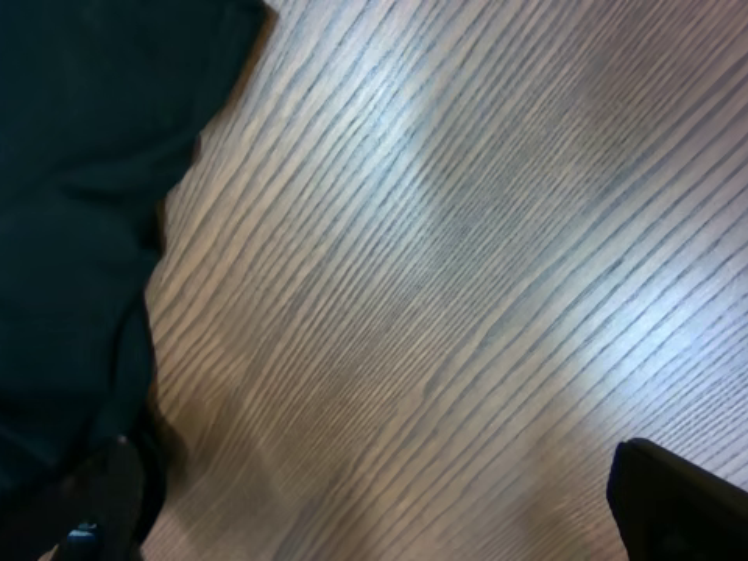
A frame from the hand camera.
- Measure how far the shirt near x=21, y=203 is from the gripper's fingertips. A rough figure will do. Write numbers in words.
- three hundred eight millimetres
